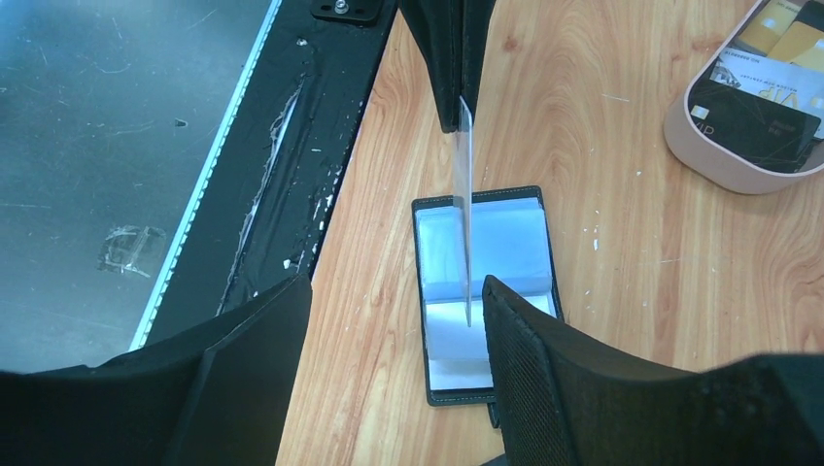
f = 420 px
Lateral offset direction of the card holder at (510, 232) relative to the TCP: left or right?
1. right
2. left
1.
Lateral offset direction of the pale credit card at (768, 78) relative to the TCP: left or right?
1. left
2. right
2.
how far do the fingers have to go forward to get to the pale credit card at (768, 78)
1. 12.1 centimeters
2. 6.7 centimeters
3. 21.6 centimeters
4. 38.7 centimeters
3.
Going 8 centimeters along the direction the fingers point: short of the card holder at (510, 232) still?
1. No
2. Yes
2.
